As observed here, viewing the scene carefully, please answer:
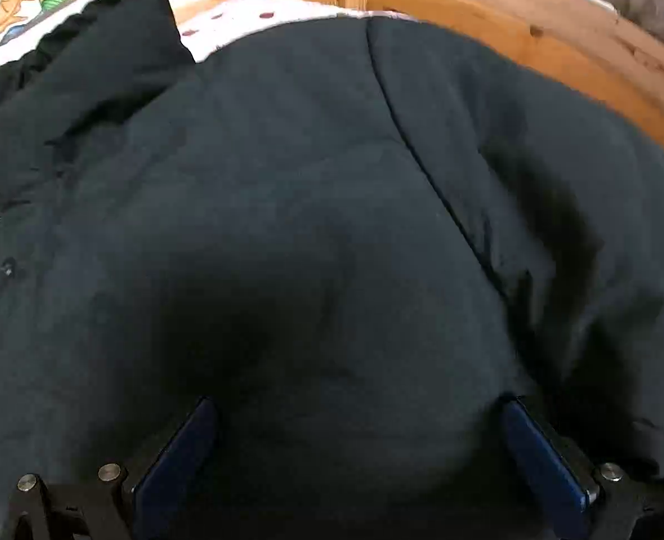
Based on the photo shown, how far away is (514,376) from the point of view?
3.91 inches

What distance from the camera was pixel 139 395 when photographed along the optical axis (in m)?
0.10

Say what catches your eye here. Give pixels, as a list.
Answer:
- large black padded coat (309, 203)

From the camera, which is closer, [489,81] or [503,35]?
[489,81]

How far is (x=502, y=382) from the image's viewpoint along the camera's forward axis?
0.322 ft

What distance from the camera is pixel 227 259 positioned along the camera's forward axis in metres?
0.11

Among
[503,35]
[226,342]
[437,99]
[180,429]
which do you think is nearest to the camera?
[180,429]

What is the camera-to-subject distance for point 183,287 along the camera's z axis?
10.8 cm

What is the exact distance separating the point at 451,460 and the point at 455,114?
126 mm

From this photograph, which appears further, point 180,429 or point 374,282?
point 374,282

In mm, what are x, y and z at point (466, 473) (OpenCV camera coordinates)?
(40, 61, 86)

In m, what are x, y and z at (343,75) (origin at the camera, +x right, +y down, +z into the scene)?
(0.003, -0.085, 0.135)

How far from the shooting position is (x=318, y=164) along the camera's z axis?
12.4cm

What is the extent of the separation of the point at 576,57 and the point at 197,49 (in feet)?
1.19

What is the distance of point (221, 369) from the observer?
10.1 cm

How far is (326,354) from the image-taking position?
100mm

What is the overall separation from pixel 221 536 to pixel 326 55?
191mm
